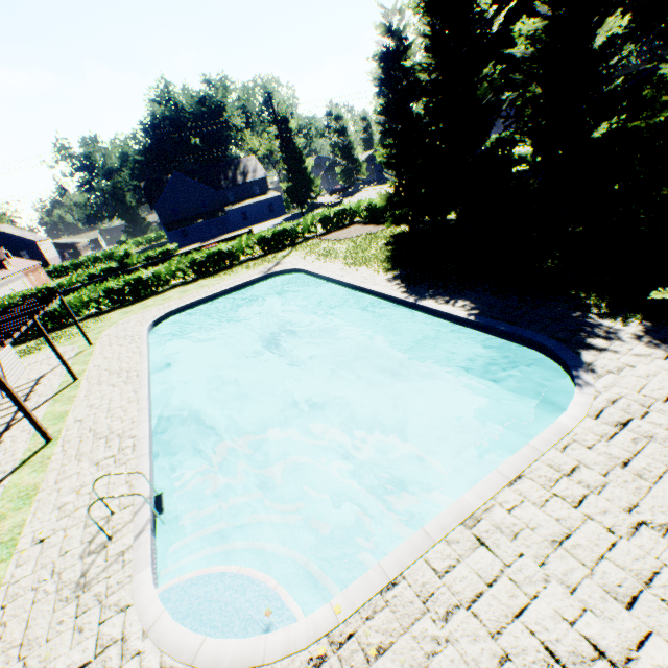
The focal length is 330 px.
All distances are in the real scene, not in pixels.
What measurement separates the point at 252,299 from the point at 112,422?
13673mm

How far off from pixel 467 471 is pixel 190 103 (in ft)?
275

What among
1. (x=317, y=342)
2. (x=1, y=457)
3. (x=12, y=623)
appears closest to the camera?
(x=12, y=623)

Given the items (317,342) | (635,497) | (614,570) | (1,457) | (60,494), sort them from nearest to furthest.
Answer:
(614,570) < (635,497) < (60,494) < (1,457) < (317,342)

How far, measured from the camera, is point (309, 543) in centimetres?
626

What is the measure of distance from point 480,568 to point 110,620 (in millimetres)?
5593

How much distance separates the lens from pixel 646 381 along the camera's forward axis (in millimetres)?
6621

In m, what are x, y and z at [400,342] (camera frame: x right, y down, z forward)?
(2.96, 0.40, 14.90)

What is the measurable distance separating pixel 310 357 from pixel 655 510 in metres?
13.0

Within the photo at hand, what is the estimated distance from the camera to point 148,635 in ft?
15.7

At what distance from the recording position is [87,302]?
25.1 meters

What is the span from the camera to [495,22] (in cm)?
1527

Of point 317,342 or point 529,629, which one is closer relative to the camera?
point 529,629

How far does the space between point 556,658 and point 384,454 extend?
5821 millimetres

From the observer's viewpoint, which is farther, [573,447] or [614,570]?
[573,447]

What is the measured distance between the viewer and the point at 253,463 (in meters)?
10.5

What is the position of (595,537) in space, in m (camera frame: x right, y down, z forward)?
(3.53, 2.74, 4.51)

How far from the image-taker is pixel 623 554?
4262mm

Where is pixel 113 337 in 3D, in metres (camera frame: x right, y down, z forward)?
(-12.33, 0.20, 18.66)

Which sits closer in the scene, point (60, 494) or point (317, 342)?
point (60, 494)

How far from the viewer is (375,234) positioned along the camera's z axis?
25.5 meters

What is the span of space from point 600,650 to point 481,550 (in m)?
1.41

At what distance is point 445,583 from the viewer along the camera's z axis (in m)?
4.46
